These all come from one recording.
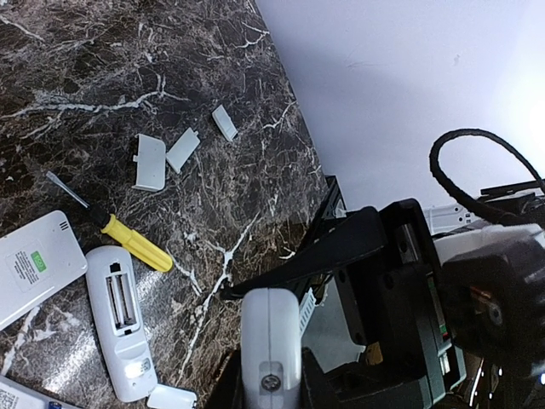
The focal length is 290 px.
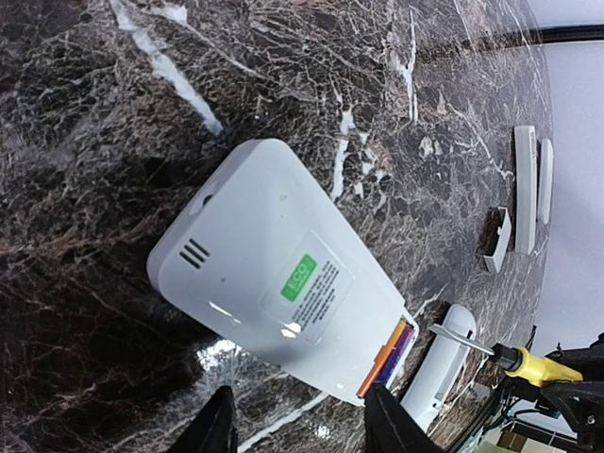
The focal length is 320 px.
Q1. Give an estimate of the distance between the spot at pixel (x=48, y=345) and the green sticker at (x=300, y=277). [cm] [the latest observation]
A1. About 7.9 centimeters.

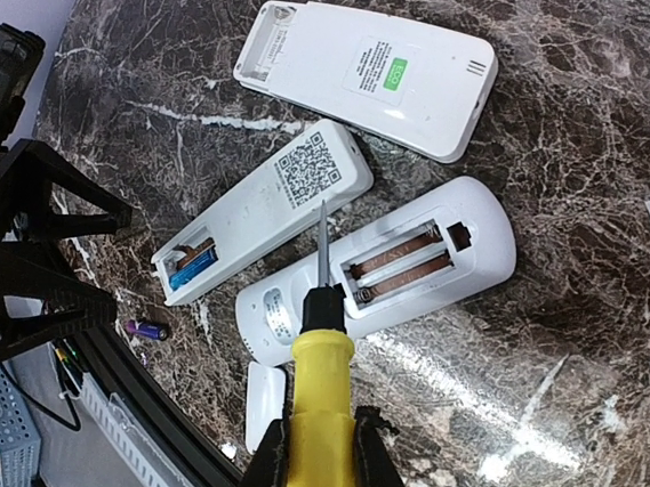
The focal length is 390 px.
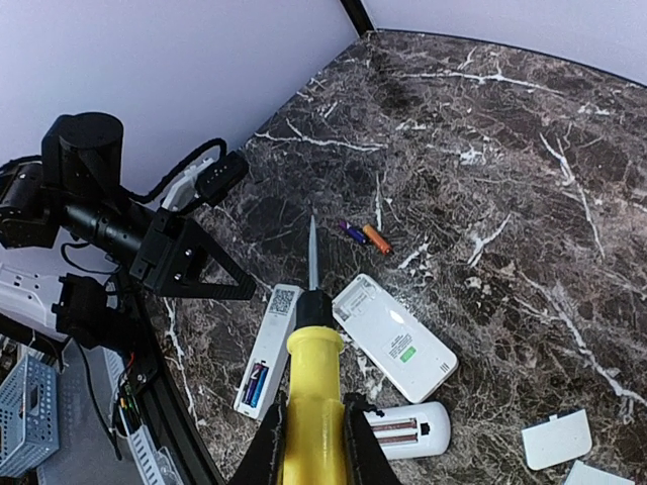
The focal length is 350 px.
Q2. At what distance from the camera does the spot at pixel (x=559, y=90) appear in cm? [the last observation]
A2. About 34.8 centimeters.

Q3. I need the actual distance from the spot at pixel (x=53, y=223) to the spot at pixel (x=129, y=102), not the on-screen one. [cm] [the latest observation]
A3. About 35.4 centimeters.

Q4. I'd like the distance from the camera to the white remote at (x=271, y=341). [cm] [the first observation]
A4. About 7.1 centimeters.

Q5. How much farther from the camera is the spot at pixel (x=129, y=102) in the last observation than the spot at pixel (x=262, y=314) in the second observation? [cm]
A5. 42.2 centimeters.

